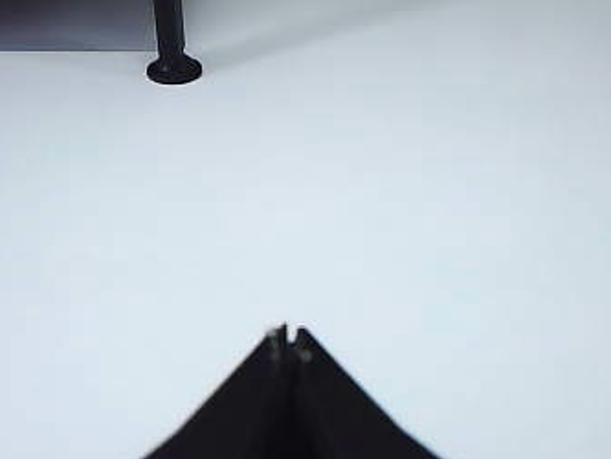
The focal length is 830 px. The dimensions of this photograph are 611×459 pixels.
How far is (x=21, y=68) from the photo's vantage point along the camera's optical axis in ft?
1.43

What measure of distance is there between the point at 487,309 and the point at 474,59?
196 mm

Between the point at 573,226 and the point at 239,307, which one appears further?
the point at 573,226

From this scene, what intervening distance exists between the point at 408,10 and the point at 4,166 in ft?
0.85

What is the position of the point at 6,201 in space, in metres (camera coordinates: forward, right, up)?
(0.347, -0.125, 0.012)

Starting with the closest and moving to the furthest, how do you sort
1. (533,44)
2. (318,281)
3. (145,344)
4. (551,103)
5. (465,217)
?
(145,344) < (318,281) < (465,217) < (551,103) < (533,44)

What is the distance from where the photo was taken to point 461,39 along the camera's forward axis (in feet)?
1.54

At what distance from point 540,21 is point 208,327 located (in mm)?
306

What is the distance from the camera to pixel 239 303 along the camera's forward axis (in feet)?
0.98

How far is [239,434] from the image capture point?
95mm

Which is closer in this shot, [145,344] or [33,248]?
[145,344]

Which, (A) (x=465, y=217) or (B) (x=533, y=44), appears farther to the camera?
(B) (x=533, y=44)

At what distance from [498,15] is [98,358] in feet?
1.08

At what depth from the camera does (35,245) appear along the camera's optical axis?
0.32 m

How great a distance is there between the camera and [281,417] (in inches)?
4.37

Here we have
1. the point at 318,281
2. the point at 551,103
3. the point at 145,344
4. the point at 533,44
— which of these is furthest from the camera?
the point at 533,44

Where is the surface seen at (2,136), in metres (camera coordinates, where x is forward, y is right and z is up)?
(0.386, -0.141, 0.043)

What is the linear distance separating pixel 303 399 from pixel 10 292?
0.737ft

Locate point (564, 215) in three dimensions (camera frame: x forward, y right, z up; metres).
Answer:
(0.341, 0.105, 0.006)

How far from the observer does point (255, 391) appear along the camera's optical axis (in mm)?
107

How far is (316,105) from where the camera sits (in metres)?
0.41

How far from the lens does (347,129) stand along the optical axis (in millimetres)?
393

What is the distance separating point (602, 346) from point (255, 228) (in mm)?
135
